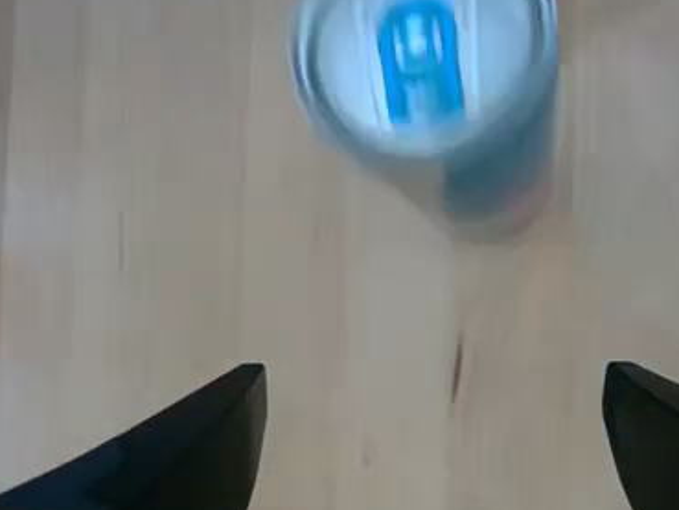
How far does the camera sit from pixel 527,159, in mm? Format: JSON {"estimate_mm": 232}
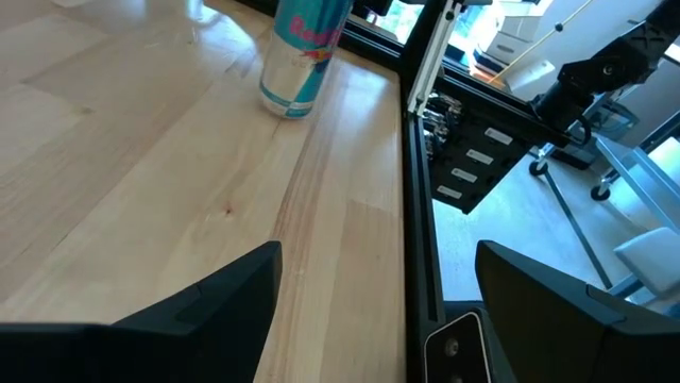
How far does the camera sit from pixel 167,205, in mm? Format: JSON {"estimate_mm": 203}
